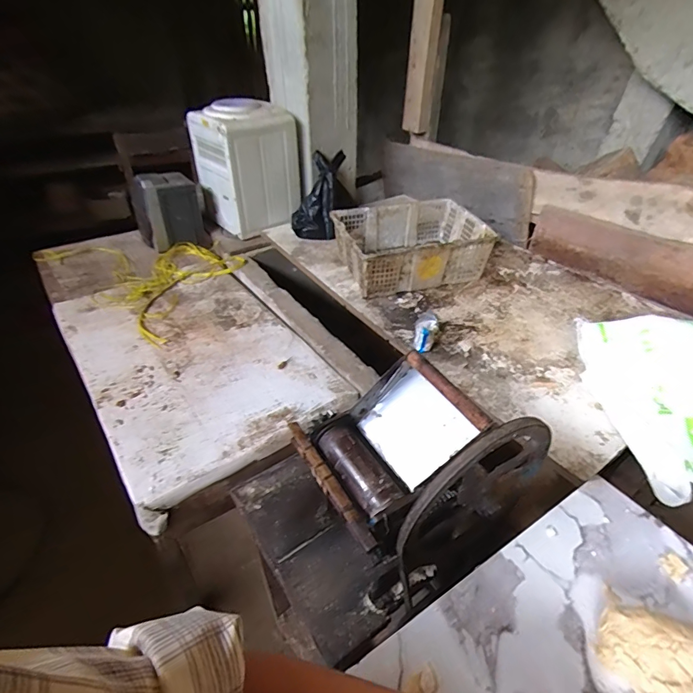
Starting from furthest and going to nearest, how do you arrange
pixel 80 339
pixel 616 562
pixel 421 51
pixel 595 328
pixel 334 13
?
pixel 421 51, pixel 334 13, pixel 80 339, pixel 595 328, pixel 616 562

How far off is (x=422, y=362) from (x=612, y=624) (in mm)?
361

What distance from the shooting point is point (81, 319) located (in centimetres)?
129.9

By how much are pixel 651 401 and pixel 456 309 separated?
1.839 feet

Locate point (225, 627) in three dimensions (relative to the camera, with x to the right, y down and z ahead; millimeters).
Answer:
(-87, 202, 301)

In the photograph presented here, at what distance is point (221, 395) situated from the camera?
3.427ft

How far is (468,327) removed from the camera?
1220mm

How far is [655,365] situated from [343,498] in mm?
761

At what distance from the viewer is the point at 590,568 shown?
490mm

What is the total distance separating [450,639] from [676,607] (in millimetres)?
252

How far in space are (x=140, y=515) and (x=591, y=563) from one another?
77.6 centimetres

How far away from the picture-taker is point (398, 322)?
4.058ft

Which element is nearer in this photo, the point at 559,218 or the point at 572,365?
the point at 572,365

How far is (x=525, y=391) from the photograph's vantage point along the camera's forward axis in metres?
1.02

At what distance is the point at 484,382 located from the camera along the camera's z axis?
41.21 inches

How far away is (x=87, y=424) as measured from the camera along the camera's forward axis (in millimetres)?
1590

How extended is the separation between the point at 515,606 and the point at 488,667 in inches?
2.78

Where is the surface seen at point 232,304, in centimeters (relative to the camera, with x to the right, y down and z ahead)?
(-37.2, -13.5, 136.2)

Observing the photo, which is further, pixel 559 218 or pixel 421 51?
pixel 421 51

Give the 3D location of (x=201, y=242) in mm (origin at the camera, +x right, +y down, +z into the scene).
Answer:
(-655, -472, 1893)

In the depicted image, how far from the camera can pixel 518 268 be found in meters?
1.49

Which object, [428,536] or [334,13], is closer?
[428,536]

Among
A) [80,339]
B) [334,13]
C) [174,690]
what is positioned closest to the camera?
[174,690]
